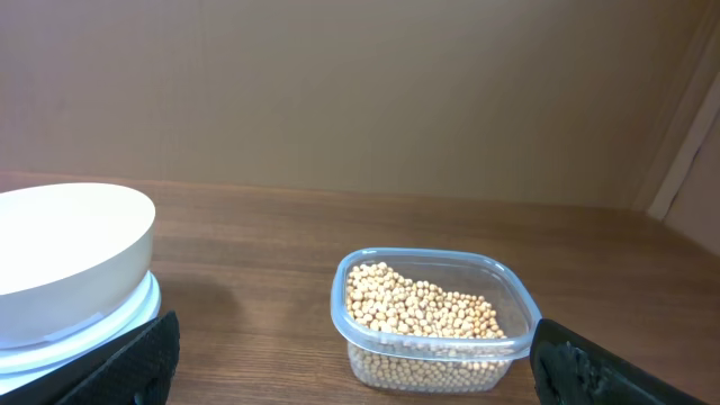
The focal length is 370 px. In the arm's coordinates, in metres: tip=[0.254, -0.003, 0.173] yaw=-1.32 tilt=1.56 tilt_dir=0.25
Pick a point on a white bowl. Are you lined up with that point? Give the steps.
White bowl: at (75, 226)
Spot straight below the gripper: below the picture
Error right in the picture ≈ -0.262 m
Error up in the picture ≈ 0.229 m
Picture right, in the arm's axes = (cos(yaw), sin(yaw)) = (cos(-1.32), sin(-1.32)) = (0.248, -0.969)
Picture up, in the arm's axes = (-sin(yaw), cos(yaw)) = (0.969, 0.248)
Move = error right × picture right + error up × picture up = -0.262 × (0.248, -0.969) + 0.229 × (0.969, 0.248) = (0.157, 0.311) m
Target = tip + move = (0.254, -0.003) + (0.157, 0.311) = (0.411, 0.308) m
Distance to move = √(0.157² + 0.311²) = 0.348 m
Lined up (within 0.02 m)? 0.348 ≥ 0.02, so no
